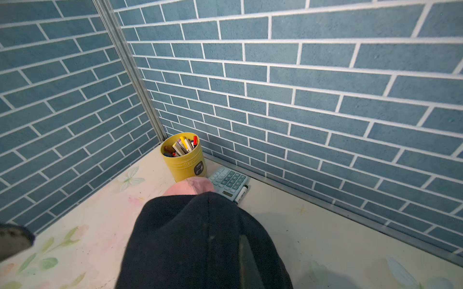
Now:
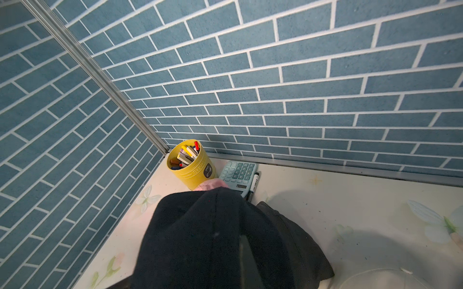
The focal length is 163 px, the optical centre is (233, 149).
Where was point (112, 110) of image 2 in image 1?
[123, 83]
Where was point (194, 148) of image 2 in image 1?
[191, 142]
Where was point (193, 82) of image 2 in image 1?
[209, 79]
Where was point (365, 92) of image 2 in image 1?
[368, 136]
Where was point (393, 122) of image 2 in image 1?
[388, 173]
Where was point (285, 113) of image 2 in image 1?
[288, 134]
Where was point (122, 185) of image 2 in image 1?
[109, 158]
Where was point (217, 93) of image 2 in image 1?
[229, 97]
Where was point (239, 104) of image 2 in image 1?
[247, 113]
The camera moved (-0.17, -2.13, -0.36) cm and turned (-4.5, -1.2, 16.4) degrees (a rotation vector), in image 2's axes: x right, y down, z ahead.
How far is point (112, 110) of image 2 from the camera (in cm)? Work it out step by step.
In image 1: (123, 83)
Lens distortion: small
Corrected for the turn = (123, 83) rotated by (4.5, 1.2, -16.4) degrees = (109, 103)
Disparity in y = 103 - 110 = -7 px, too small to triangulate
Depth by eye ≈ 64.0 cm
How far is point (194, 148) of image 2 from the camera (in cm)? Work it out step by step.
In image 1: (191, 142)
Lens distortion: small
Corrected for the turn = (191, 142) rotated by (4.5, 1.2, -16.4) degrees = (192, 141)
Disparity in y = 141 - 148 = -7 px, too small to triangulate
Depth by eye ≈ 53.8 cm
